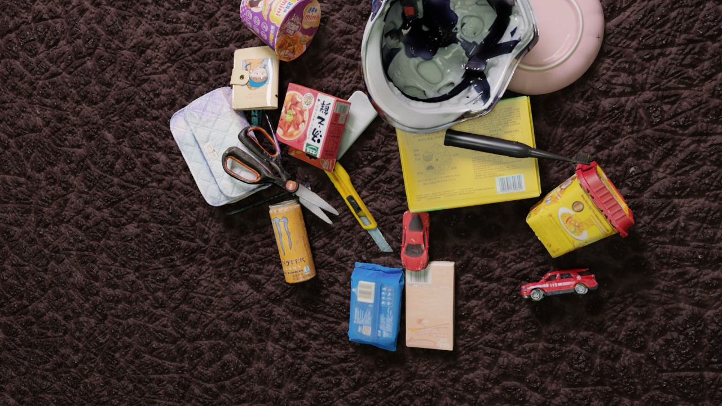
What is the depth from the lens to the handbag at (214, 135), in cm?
93.9
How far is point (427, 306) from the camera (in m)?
0.904
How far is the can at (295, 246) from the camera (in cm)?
94.6
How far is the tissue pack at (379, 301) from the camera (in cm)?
93.0
